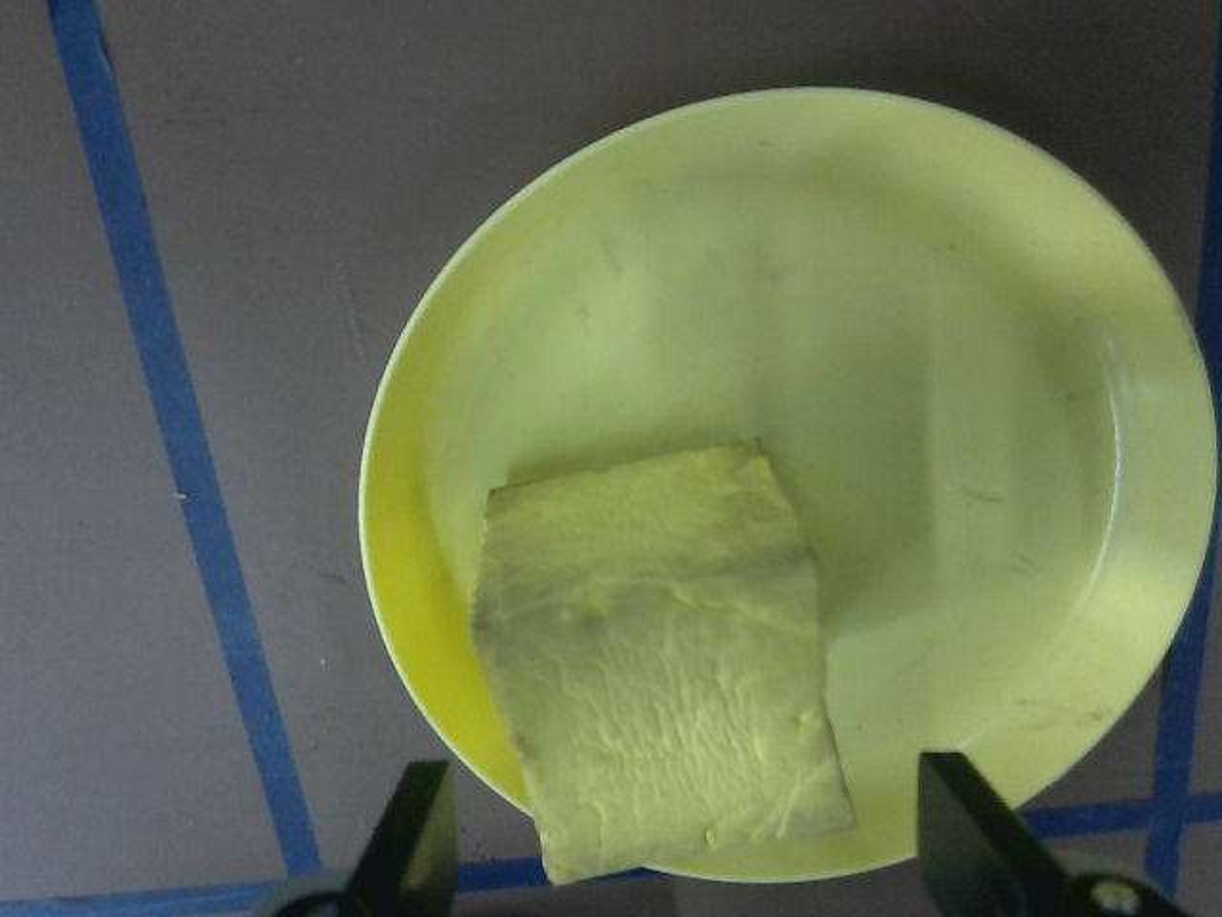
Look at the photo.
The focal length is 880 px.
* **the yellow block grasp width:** 60 mm
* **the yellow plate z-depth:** 200 mm
